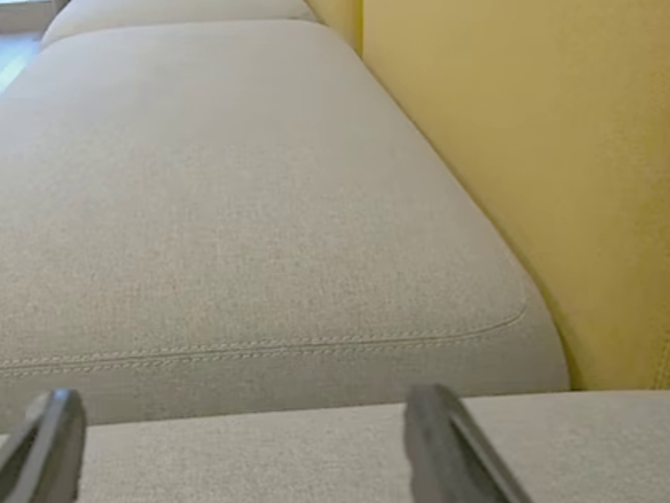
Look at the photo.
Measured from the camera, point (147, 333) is 20.3 inches away.
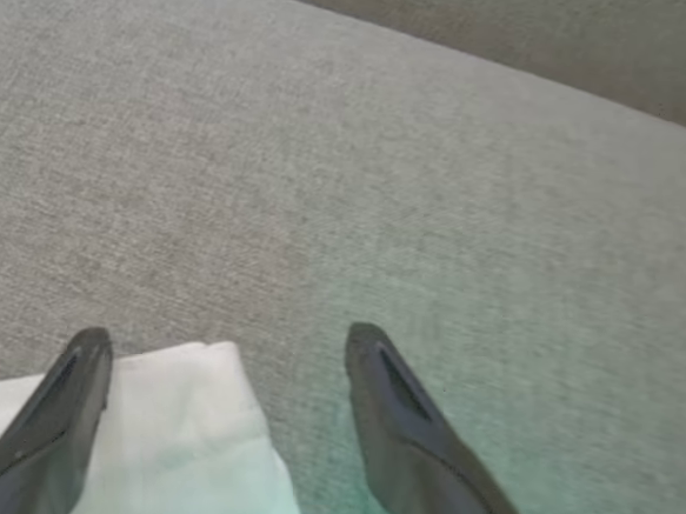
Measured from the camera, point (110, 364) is 3.9 inches away.
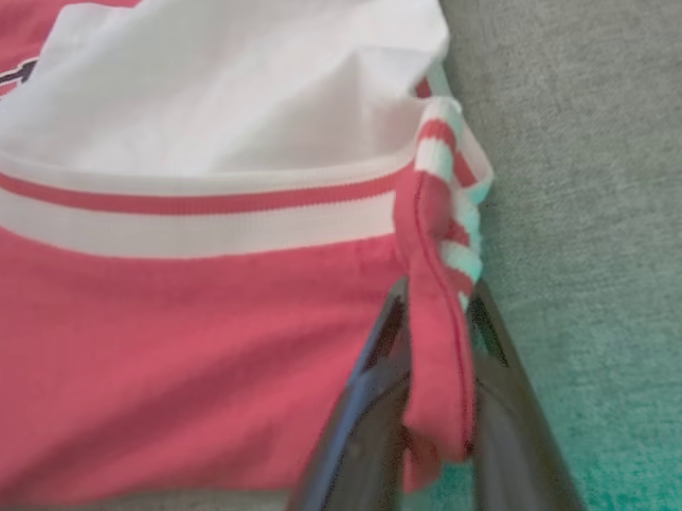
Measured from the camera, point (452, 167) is 4.1 inches away.
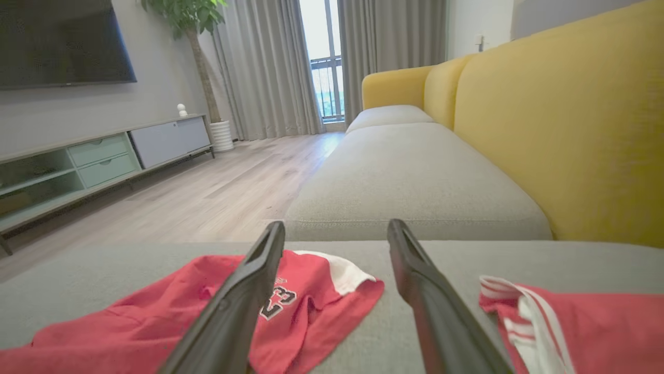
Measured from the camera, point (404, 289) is 3.3 inches away.
